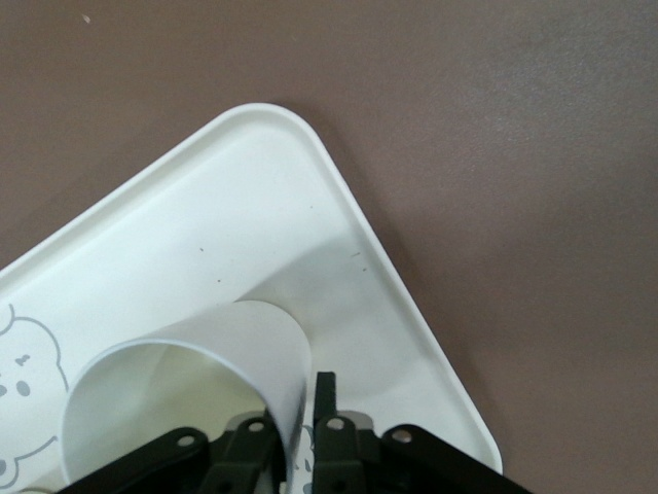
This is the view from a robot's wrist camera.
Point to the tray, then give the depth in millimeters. (258,206), 194 millimetres
